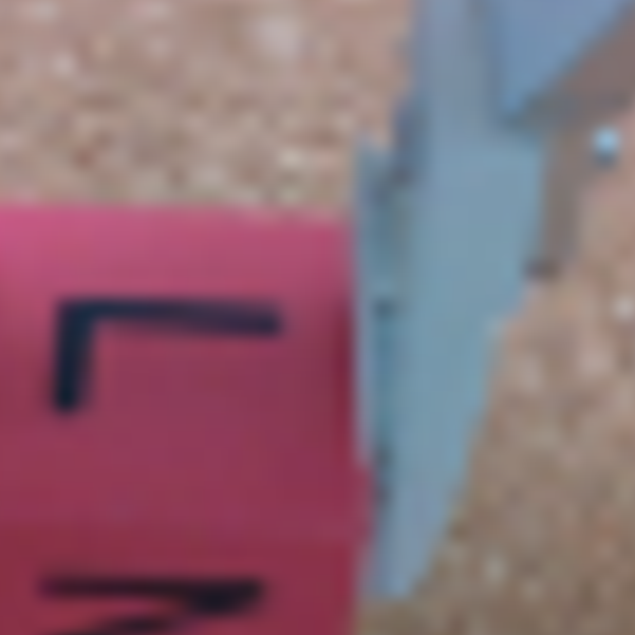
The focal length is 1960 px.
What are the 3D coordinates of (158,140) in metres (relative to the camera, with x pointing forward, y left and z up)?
(0.278, 0.022, 0.025)

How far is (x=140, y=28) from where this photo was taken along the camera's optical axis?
0.292 metres

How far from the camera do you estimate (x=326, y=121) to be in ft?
0.925

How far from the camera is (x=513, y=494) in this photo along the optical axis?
245 millimetres

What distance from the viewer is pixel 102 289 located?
18.5cm

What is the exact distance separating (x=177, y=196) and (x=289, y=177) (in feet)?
0.052

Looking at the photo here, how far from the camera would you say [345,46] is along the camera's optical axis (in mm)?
291

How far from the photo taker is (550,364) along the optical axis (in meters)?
0.258

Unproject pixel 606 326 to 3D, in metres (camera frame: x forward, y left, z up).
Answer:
(0.262, -0.038, -0.001)

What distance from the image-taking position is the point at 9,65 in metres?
0.286

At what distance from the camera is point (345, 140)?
28.0 centimetres

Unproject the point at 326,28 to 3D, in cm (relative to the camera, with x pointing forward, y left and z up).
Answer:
(29.3, -0.1, 4.2)

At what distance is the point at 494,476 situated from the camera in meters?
0.247
